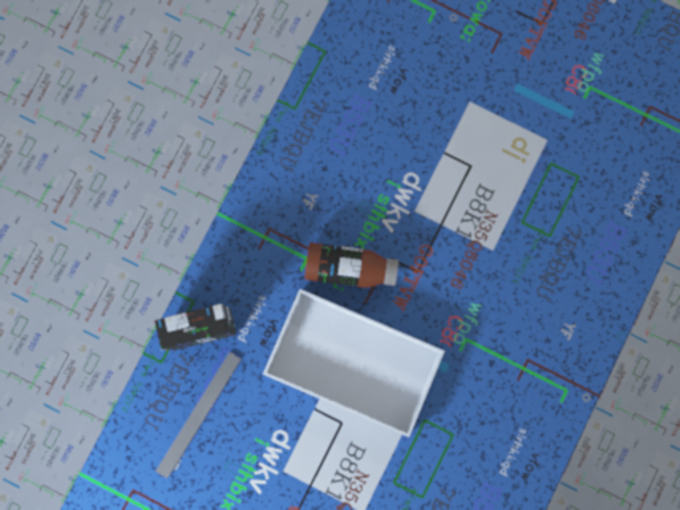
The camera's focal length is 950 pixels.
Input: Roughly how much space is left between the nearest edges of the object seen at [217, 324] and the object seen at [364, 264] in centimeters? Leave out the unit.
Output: 9.4
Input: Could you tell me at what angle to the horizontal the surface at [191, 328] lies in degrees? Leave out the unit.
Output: 0
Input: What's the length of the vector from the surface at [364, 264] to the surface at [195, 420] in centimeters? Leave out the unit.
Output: 26.6
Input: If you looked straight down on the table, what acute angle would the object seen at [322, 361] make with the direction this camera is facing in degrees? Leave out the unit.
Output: 70
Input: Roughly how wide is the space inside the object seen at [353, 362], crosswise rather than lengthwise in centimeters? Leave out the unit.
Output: 10.0
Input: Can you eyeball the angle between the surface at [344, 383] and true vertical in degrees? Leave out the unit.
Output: 90
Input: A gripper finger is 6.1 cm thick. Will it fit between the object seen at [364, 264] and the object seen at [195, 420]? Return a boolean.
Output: True
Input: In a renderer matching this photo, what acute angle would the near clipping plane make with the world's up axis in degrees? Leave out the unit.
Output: 84
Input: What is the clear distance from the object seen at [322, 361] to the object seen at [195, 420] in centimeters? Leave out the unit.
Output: 3.2
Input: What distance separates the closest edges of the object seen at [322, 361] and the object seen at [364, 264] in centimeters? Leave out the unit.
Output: 1.3
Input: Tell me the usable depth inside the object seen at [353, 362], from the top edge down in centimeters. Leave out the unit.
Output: 3.1
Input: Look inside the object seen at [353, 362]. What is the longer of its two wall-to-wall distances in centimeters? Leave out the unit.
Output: 17.5
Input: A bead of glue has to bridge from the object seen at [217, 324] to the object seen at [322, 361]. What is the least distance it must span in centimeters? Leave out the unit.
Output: 4.9
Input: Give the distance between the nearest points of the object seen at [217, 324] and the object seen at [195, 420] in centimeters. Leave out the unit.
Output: 1.7
